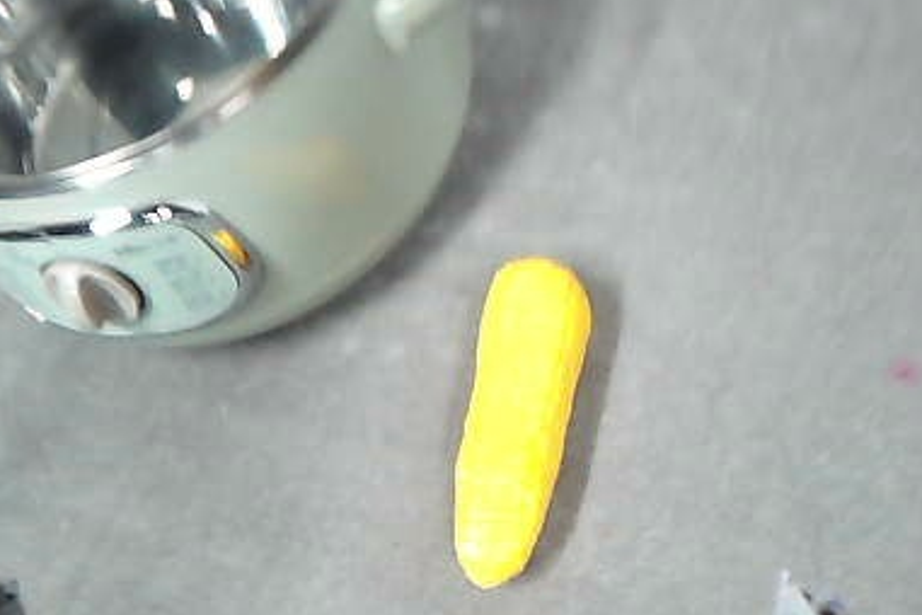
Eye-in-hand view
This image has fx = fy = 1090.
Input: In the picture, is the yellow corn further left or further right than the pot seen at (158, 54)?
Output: Right
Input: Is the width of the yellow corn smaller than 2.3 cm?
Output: No
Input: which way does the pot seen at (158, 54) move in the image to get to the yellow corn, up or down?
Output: Down
